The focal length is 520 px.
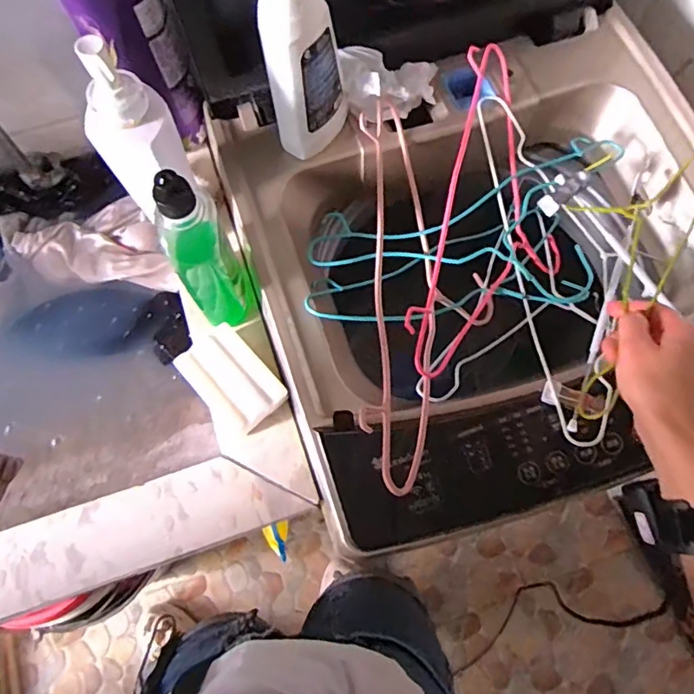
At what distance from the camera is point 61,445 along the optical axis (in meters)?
0.600

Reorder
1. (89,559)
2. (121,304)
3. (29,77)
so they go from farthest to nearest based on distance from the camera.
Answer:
(29,77)
(121,304)
(89,559)

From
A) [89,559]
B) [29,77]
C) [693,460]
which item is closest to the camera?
[693,460]

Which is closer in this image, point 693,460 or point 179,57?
point 693,460

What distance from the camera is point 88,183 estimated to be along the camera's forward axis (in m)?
0.699

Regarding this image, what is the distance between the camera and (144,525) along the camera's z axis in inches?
20.05

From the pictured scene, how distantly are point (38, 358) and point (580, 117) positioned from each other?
28.69 inches

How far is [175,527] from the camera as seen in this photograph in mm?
511

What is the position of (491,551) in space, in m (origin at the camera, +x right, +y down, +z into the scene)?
(0.369, 0.522, 1.335)

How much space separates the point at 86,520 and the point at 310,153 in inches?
17.64

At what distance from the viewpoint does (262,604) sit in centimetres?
130.9

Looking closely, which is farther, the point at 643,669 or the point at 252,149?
the point at 643,669

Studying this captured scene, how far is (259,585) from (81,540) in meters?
0.921

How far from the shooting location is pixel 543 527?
1.332 metres

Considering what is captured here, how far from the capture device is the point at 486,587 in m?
1.322

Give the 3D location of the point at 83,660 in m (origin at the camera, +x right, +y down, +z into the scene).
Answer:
(-0.643, 0.766, 1.275)

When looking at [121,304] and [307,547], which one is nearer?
[121,304]

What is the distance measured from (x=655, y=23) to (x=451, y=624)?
1270mm

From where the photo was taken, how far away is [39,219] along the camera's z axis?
0.706m

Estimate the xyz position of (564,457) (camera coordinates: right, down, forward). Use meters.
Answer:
(0.205, 0.104, 0.492)

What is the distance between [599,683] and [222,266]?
4.585 feet

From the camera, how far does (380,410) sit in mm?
426

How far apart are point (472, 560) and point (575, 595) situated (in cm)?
25.6
